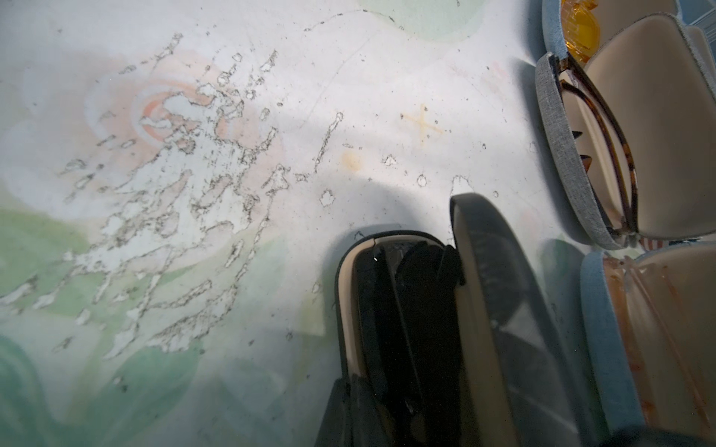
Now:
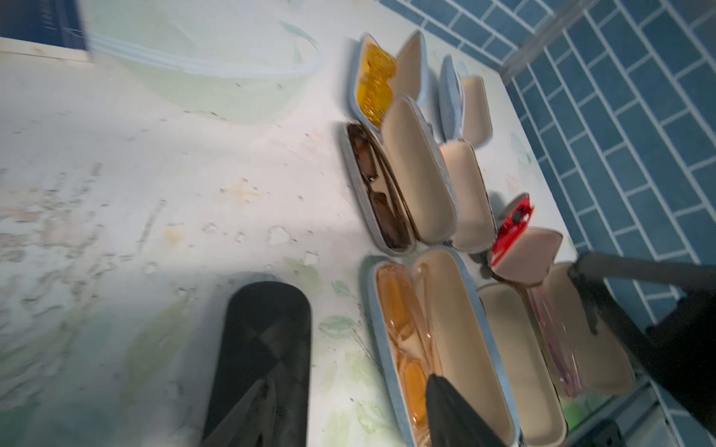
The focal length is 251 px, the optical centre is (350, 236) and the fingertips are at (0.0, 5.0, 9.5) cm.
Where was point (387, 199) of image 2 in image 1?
[602, 165]
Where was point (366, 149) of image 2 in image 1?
[568, 95]
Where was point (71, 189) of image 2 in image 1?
[247, 76]
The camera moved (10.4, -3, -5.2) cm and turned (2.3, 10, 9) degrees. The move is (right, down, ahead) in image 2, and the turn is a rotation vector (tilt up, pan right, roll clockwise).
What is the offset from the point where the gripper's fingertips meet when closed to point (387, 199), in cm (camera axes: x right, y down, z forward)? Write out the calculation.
Match in image 1: (602, 165)
Lens distortion: small
With the camera's turn undone = (602, 165) rotated by (-2.3, -10, -9) degrees = (514, 155)
Disparity in x = 514 − 387 = 127 px
Pixels from centre = 514 − 350 = 164 px
Depth = (focal length × move right − pixels from centre × move ahead) / disparity = (251 × 10.4 − 164 × (-5.2)) / 127 = (2610.4 − (-852.8)) / 127 = 3463.2 / 127 = 27.3 cm
Right of the camera ≈ 4.0 cm
Down from the camera ≈ -3.8 cm
Offset = (right, down, depth) − fingertips = (4.0, -3.8, 27.3) − (0.0, 5.0, 9.5) = (4.0, -8.8, 17.8) cm
Between the fingers? no
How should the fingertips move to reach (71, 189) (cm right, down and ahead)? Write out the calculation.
Match in image 1: (247, 76)
Lens distortion: small
With the camera's turn undone = (247, 76) rotated by (-2.3, -10, -9) degrees = (169, 97)
Disparity in x = 169 − 71 = 98 px
Pixels from centre = 169 − 350 = -181 px
Depth = (focal length × move right − pixels from centre × move ahead) / disparity = (251 × 10.4 − (-181) × (-5.2)) / 98 = (2610.4 − 941.2) / 98 = 1669.2 / 98 = 17.0 cm
Right of the camera = (x − centre x) × depth / focal length = (71 − 350) × 17.0 / 251 = -18.9 cm
Down from the camera = (y − centre y) × depth / focal length = (189 − 236) × 17.0 / 251 = -3.2 cm
Offset = (right, down, depth) − fingertips = (-18.9, -3.2, 17.0) − (0.0, 5.0, 9.5) = (-18.9, -8.2, 7.5) cm
Between the fingers? no
